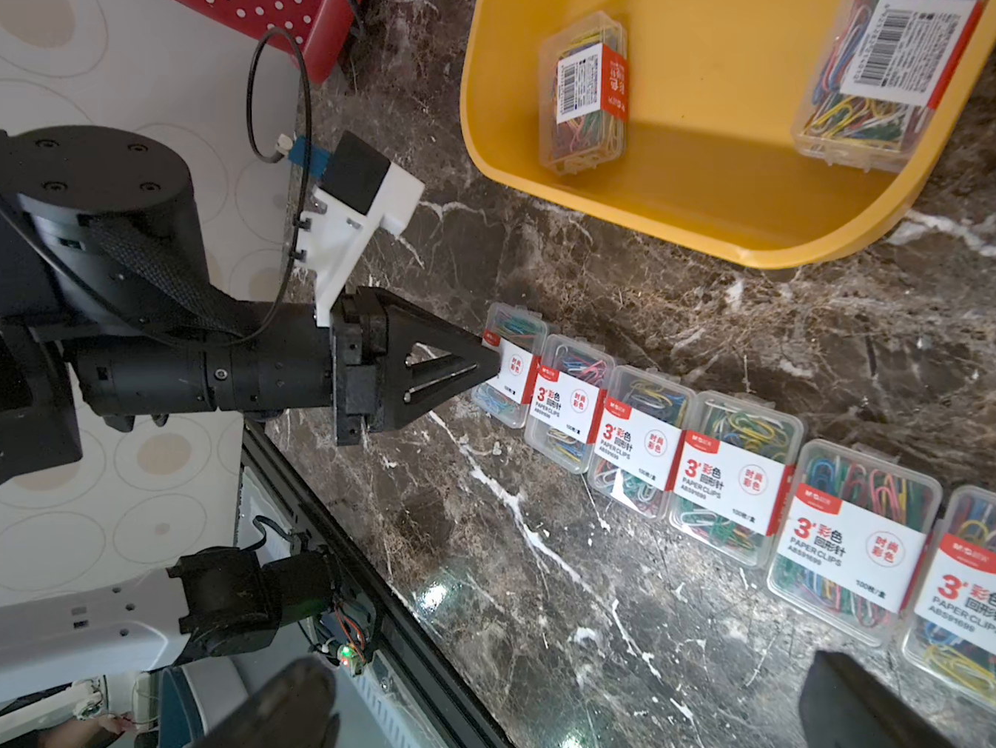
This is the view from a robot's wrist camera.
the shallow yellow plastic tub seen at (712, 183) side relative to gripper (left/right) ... Right
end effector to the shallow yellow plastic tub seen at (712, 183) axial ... 214 mm
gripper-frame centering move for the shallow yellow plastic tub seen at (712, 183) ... 72 mm to the right, 66 mm up
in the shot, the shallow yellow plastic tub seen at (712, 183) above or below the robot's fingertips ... Above
